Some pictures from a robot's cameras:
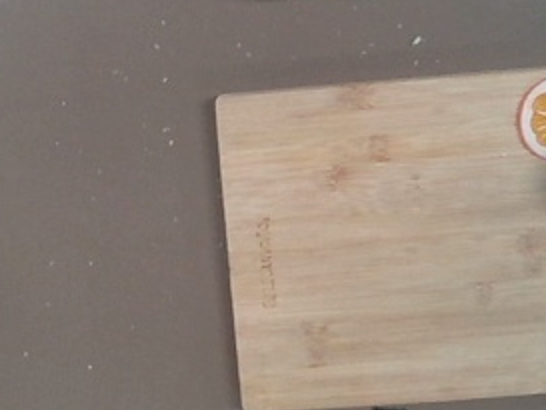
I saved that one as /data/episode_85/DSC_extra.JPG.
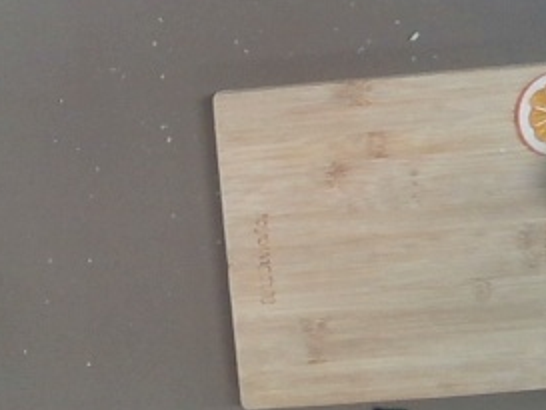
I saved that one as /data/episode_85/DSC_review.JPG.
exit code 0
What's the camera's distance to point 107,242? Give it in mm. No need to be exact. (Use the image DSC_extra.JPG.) 566 mm.
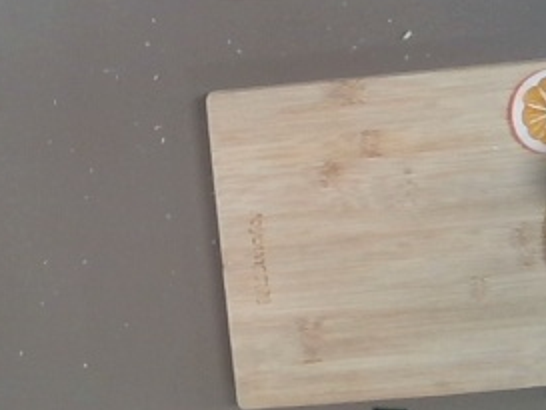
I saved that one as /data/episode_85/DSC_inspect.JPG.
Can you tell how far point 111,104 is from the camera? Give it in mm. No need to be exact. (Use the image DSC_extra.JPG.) 539 mm.
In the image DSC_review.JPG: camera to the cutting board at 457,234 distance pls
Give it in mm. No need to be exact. 561 mm.
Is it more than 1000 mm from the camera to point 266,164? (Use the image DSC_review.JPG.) No.
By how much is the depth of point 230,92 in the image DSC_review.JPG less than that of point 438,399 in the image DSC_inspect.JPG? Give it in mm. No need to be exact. 80 mm.
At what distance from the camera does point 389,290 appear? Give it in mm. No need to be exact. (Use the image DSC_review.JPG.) 570 mm.
